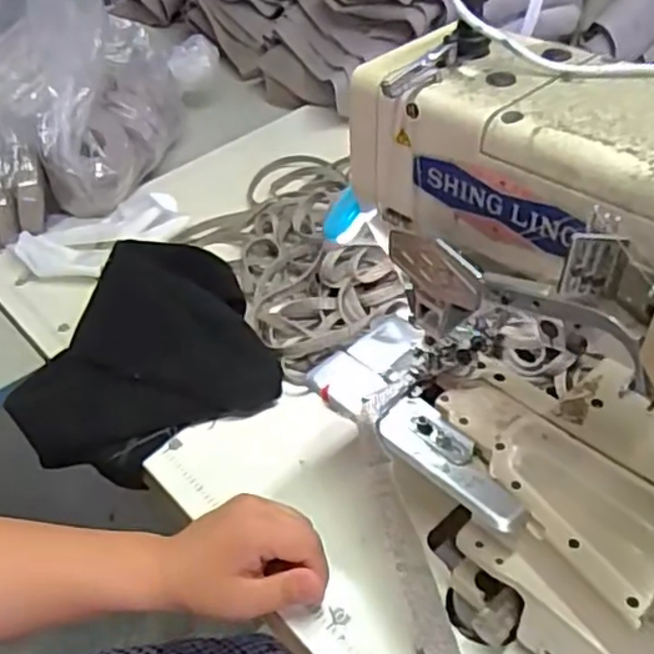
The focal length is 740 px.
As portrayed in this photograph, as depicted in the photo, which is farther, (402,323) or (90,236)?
(90,236)

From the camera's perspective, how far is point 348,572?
0.55m

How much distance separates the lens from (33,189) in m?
0.79

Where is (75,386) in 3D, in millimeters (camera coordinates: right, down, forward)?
(-220, 52, 632)

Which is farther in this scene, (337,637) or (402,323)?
(402,323)

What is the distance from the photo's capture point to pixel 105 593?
479 mm

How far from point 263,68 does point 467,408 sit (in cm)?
71.9

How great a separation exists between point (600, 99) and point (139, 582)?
1.301 feet

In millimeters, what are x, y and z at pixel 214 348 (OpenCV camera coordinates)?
(-100, 19, 646)

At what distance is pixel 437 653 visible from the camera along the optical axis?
0.45 meters

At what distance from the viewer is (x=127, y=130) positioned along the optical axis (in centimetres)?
83.3

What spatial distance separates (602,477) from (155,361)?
0.37 m

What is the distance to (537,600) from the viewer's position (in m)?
0.45

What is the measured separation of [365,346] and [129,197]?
40.0 cm

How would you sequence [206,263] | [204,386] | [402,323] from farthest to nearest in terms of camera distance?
[206,263]
[204,386]
[402,323]

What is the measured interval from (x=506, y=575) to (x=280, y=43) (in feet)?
2.67

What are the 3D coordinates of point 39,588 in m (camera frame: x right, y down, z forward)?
(-0.183, 0.166, 0.462)

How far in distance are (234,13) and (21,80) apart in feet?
1.24

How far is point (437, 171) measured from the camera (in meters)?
0.36

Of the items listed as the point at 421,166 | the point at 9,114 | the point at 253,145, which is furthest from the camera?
the point at 253,145

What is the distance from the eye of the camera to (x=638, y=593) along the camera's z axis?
396 mm

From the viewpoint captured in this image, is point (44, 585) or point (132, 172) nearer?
point (44, 585)

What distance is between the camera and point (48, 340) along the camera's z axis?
70.8cm
